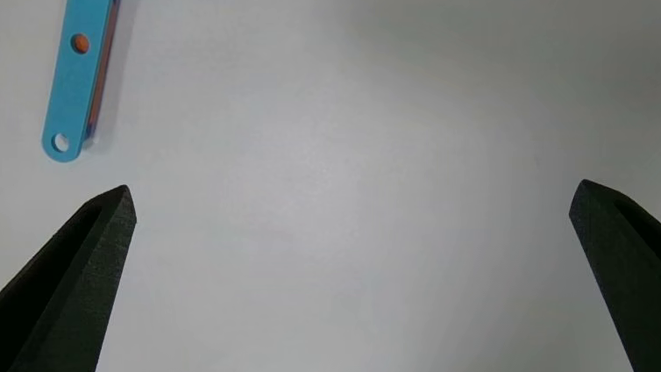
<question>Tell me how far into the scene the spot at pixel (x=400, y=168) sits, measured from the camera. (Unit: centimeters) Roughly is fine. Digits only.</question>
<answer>28</answer>
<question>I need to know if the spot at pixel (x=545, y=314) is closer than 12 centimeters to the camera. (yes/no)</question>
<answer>No.</answer>
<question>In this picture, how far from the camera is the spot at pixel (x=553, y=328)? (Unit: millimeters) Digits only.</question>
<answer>287</answer>
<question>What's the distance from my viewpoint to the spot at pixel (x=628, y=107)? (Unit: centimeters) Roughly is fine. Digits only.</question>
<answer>26</answer>
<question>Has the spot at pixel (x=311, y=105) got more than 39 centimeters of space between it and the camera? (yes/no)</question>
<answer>No.</answer>
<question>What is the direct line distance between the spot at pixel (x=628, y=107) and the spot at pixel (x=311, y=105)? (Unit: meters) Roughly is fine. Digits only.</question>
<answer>0.14</answer>
